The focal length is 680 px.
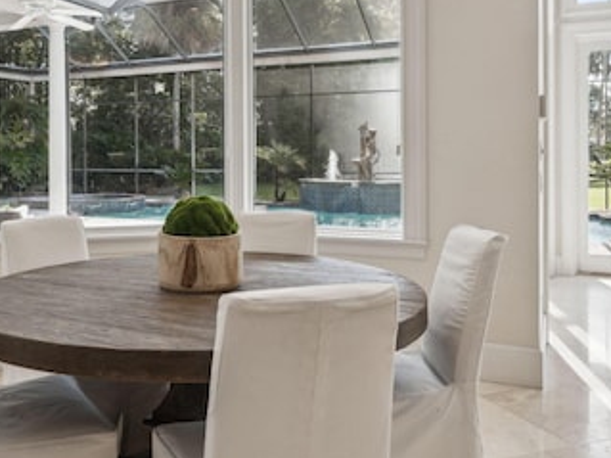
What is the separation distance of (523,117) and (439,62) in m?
0.51

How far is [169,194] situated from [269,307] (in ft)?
10.1

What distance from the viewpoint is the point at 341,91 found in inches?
160

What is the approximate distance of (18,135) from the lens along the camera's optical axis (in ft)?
12.2

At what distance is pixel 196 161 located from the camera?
167 inches

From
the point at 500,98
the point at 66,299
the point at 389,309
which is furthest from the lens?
the point at 500,98

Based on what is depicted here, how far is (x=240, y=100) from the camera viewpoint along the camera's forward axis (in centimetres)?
414

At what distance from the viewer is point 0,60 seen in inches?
141

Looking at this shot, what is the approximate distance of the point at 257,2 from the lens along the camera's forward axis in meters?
4.12

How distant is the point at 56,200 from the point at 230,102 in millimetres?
1234

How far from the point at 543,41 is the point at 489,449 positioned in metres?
2.01

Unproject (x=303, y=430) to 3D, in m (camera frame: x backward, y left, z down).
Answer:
(-1.41, 0.01, 0.40)

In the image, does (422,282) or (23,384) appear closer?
(23,384)

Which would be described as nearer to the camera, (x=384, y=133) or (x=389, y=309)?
(x=389, y=309)

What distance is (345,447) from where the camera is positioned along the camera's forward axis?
1.46 m

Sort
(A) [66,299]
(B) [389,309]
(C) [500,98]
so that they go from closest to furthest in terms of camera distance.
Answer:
(B) [389,309], (A) [66,299], (C) [500,98]

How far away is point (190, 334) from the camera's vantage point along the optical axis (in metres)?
1.58

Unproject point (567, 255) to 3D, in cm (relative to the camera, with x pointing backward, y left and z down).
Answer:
(-660, -241, 23)

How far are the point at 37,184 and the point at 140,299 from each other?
90.8 inches

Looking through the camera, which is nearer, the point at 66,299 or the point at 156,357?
the point at 156,357

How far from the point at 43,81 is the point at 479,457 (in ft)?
10.3

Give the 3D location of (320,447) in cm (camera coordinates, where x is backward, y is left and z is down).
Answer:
(-143, -3, 44)

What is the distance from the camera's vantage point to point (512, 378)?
3.56m
